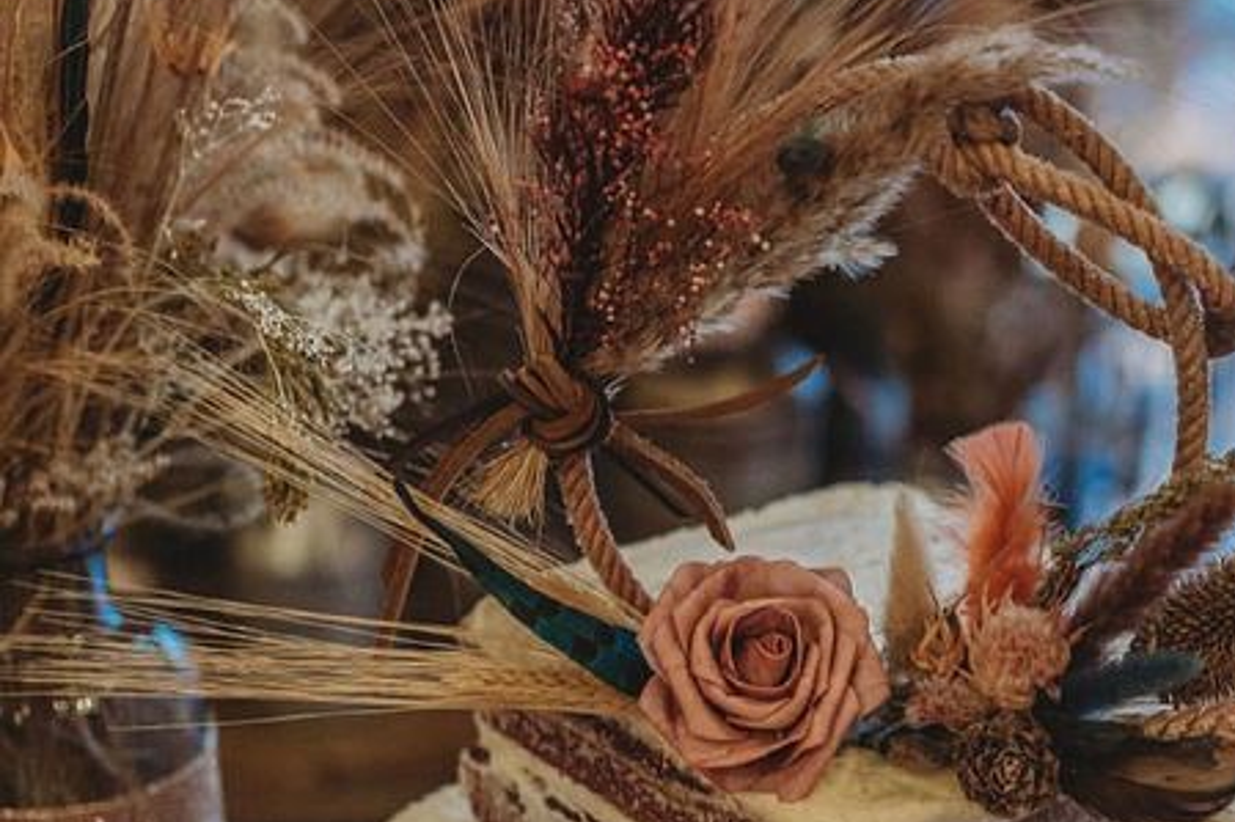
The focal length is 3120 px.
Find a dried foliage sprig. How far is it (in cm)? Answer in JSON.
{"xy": [1159, 542], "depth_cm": 98.1}
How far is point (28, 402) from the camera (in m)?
1.124
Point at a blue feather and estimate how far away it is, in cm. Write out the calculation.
Position in the image: (543, 611)
Edge pixels: (397, 490), (645, 683)
Apparent span = √((645 - 397)² + (683 - 490)²) = 314 px
Actual span ≈ 10.5 cm
Depth = focal length · actual span / apparent span = 3120 · 10.5 / 314 = 104.3 cm
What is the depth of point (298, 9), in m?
1.177
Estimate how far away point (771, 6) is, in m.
1.057
